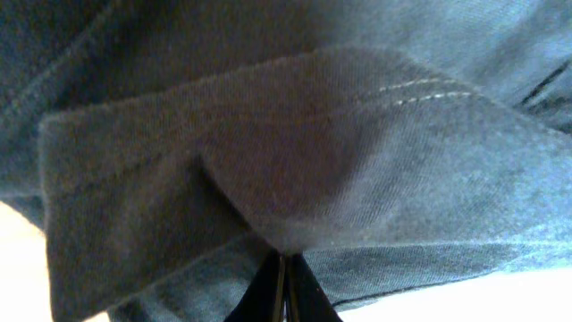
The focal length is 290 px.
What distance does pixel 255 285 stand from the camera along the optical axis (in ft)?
0.22

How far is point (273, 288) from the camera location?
0.223 feet
